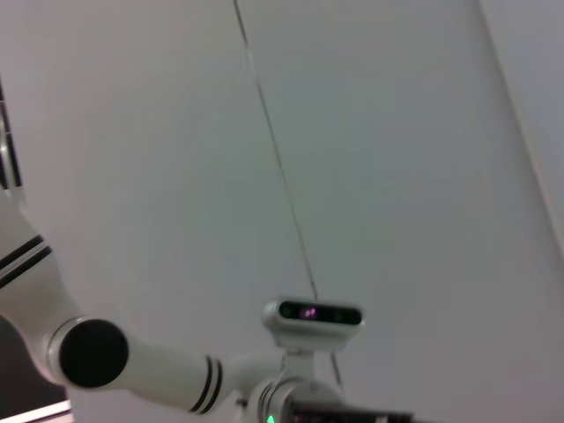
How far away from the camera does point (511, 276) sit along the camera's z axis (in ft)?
2.703

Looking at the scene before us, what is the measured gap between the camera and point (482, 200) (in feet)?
2.742

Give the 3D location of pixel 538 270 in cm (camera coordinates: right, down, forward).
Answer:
(38.3, 8.8, 82.6)

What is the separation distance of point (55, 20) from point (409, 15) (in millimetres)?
547

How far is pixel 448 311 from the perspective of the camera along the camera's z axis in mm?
814

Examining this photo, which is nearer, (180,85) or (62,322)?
(62,322)

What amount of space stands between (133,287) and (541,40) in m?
0.702

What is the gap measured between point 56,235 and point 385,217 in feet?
1.622

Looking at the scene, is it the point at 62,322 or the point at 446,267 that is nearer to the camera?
the point at 62,322

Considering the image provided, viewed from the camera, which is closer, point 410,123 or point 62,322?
point 62,322

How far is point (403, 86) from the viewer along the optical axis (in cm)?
84.5

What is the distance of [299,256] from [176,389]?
0.348m

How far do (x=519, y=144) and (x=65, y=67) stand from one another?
70.9cm

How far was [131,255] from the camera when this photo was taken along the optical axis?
80.1 cm

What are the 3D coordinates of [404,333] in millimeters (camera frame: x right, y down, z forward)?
(175, 182, 807)

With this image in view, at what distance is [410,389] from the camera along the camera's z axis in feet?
2.619

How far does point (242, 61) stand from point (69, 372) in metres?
0.546

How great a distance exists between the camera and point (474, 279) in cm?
82.1

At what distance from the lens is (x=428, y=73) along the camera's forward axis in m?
0.849

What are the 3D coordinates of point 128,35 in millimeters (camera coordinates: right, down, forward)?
(-244, -271, 822)

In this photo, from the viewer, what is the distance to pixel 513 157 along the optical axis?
0.845m
